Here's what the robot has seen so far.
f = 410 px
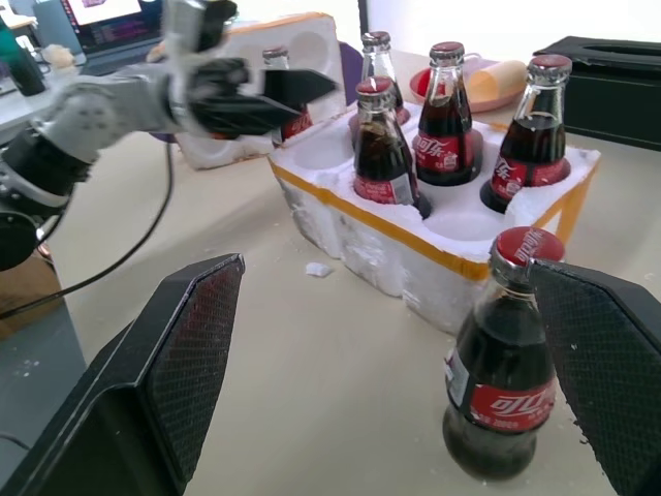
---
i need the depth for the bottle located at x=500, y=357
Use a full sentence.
In this image, the depth of the bottle located at x=500, y=357 is roughly 0.19m.
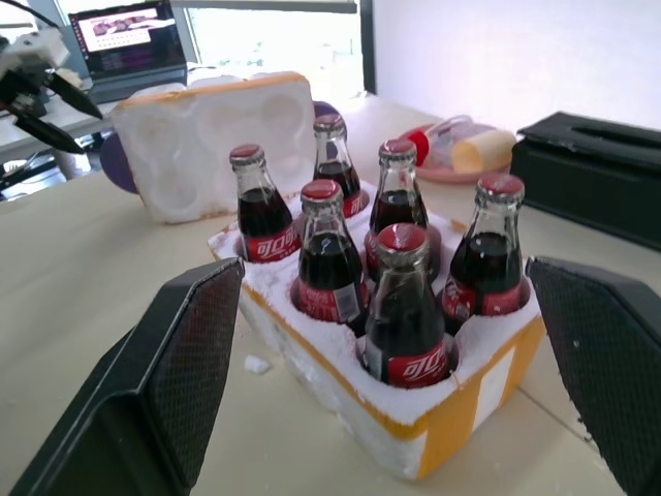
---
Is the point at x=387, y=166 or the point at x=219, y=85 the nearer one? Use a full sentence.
In the comparison between the point at x=387, y=166 and the point at x=219, y=85, the closer to the camera is the point at x=387, y=166.
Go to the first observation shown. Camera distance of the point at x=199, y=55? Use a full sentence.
Along the camera's viewing axis, the point at x=199, y=55 is 0.33m out.
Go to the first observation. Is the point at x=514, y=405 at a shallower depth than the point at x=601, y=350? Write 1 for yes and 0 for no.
0
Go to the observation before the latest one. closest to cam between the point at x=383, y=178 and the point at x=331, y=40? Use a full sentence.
Depth-wise, of the point at x=383, y=178 and the point at x=331, y=40, the nearer is the point at x=383, y=178.
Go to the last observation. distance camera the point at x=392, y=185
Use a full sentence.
The point at x=392, y=185 lies at roughly 0.32m from the camera.
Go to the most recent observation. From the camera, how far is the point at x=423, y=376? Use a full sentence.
From where the picture was taken, the point at x=423, y=376 is about 0.24m away.
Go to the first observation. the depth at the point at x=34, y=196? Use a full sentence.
The photo places the point at x=34, y=196 at a depth of 0.35m.
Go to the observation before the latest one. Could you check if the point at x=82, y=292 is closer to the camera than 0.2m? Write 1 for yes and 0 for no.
0
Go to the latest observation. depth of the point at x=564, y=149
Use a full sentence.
The photo places the point at x=564, y=149 at a depth of 0.49m.
